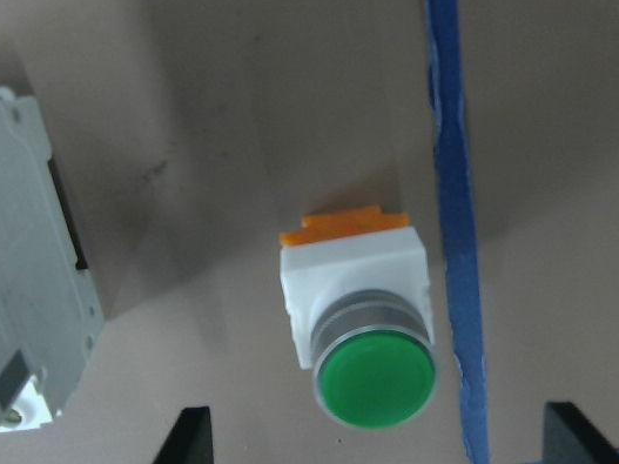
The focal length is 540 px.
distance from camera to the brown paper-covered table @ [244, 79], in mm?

147

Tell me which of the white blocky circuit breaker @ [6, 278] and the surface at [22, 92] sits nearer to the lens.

white blocky circuit breaker @ [6, 278]

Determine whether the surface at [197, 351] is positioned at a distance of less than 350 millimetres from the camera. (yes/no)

yes

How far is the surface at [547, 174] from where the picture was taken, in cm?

16.1

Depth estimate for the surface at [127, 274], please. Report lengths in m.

0.171

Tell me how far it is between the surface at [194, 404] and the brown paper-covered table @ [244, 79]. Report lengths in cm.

11.4

